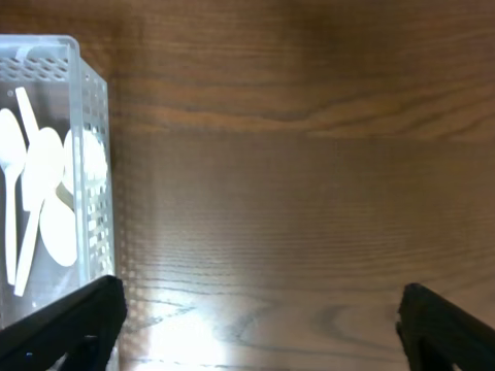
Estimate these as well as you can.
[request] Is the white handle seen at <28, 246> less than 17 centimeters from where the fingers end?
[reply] No.
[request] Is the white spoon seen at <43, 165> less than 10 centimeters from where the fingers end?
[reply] No.
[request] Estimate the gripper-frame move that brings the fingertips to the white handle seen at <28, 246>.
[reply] Left: 22.5 centimeters / down: 11.7 centimeters / forward: 19.2 centimeters.
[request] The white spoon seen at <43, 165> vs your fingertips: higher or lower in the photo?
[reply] Higher.
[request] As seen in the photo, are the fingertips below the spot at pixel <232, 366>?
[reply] No.
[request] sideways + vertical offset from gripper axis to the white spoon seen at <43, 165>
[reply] Left: 20.4 centimeters / down: 4.2 centimeters.
